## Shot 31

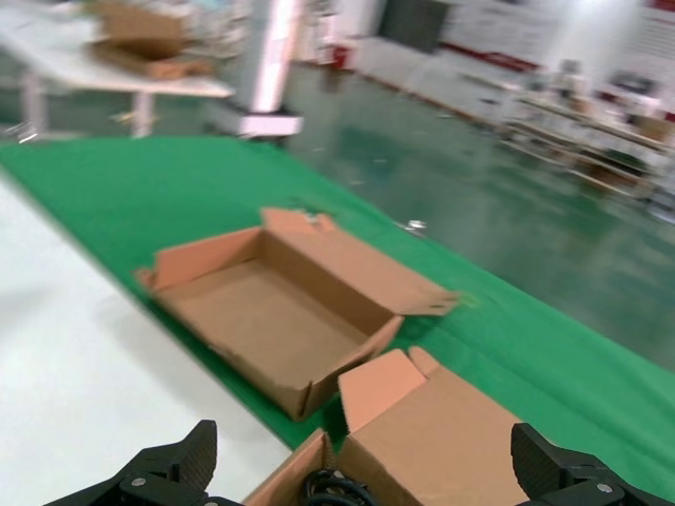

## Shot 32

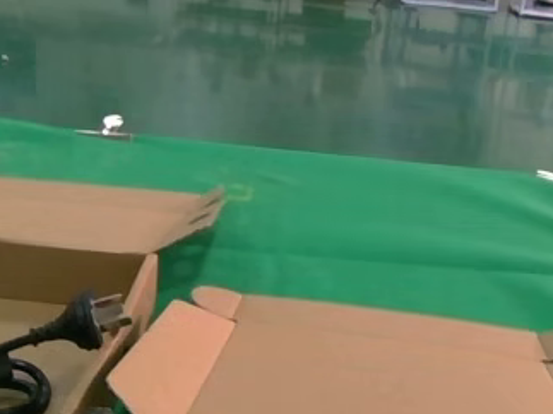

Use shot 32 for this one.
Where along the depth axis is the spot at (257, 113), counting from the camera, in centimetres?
317.7 cm
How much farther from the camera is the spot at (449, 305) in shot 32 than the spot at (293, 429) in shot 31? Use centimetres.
18.2 cm
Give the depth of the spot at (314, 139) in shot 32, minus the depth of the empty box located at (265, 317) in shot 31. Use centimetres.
246.9 cm
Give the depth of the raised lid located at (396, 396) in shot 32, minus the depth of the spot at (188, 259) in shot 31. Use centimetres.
-8.6 cm
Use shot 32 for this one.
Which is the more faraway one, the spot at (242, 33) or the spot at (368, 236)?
the spot at (242, 33)
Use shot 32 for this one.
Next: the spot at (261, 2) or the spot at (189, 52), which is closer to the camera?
the spot at (189, 52)
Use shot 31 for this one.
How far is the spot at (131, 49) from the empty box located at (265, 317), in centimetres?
121.6 cm
